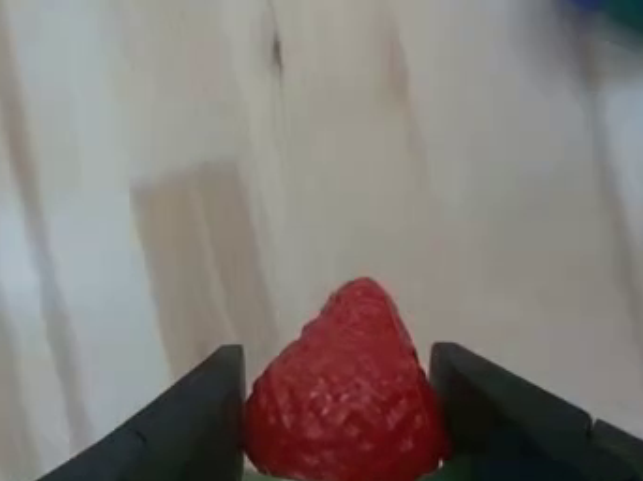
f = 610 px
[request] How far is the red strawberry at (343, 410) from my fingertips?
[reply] 2.3 centimeters away.
